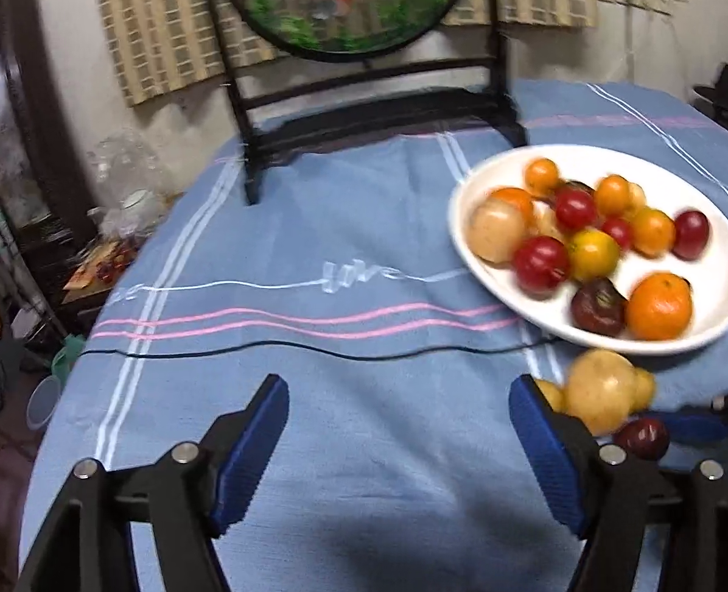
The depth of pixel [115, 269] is 92 centimeters.
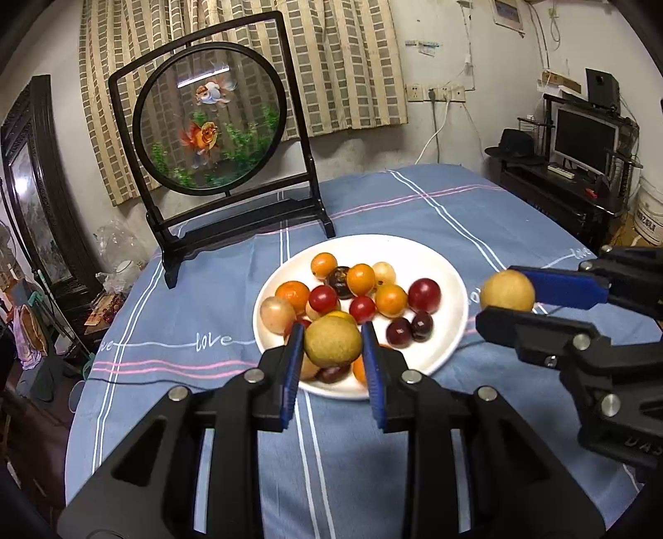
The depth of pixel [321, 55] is 74 centimeters.
